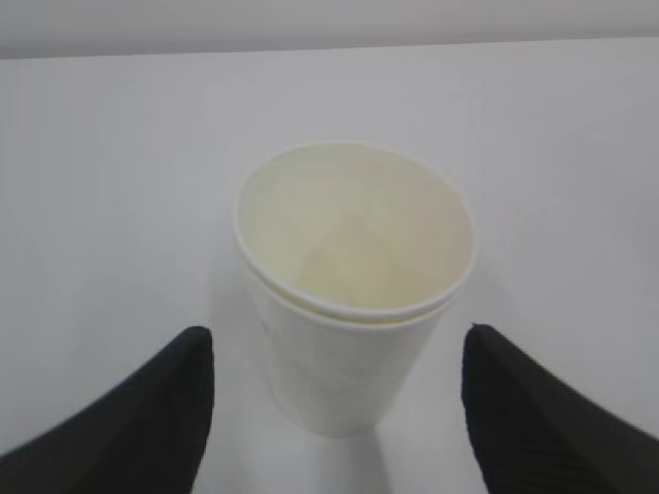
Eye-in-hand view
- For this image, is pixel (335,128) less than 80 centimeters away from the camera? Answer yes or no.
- yes
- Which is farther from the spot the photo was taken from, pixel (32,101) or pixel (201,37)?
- pixel (201,37)
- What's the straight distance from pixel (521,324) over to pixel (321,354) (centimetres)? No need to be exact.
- about 12 centimeters
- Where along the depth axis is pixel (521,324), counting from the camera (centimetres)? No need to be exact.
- about 22 centimeters
